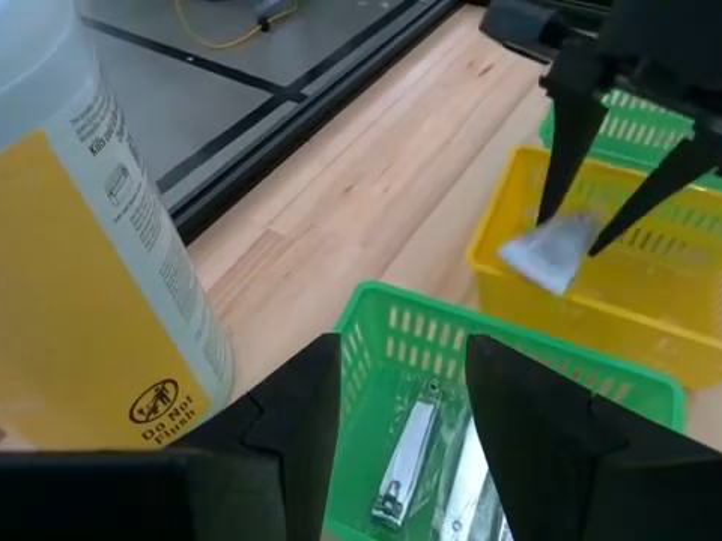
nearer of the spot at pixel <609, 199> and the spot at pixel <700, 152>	The spot at pixel <700, 152>.
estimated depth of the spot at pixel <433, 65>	48.9 cm.
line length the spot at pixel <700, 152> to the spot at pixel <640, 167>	11.3 cm.
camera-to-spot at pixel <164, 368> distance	20.3 cm.
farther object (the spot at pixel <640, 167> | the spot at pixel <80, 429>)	The spot at pixel <640, 167>.
